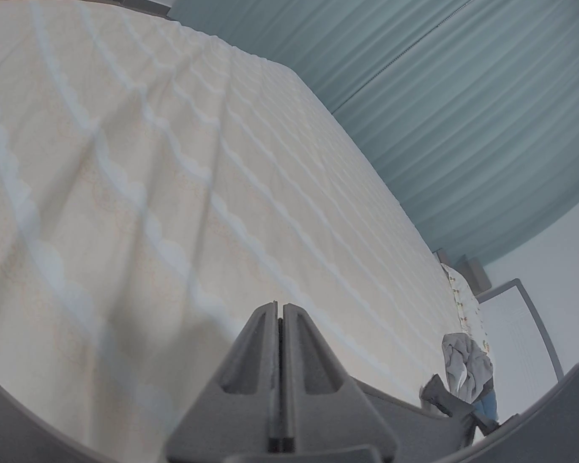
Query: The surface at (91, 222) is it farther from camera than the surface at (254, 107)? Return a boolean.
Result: False
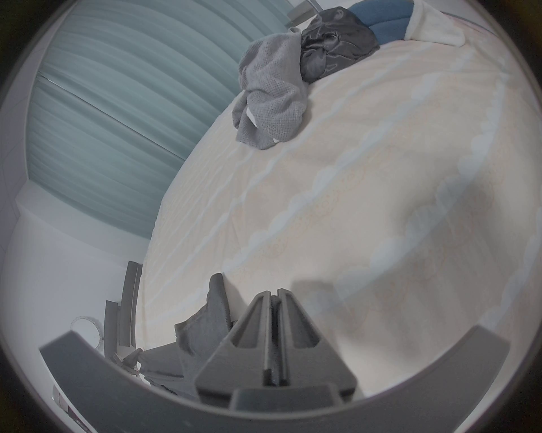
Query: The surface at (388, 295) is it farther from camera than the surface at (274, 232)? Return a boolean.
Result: False
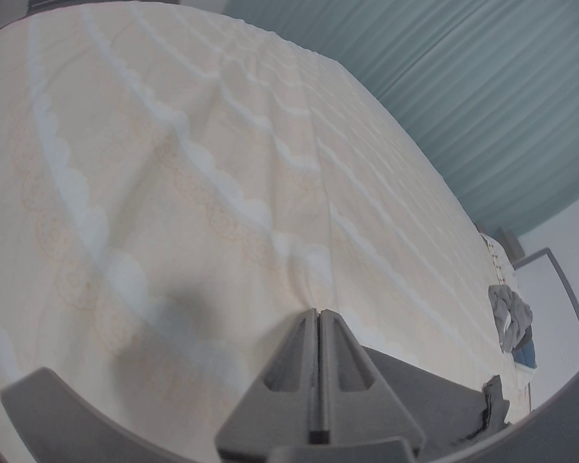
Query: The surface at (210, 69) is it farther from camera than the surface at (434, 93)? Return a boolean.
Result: False
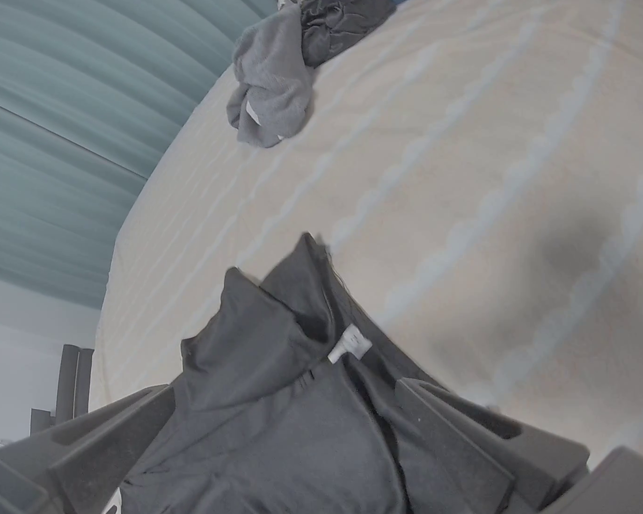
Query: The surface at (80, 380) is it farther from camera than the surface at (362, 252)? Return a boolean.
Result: True
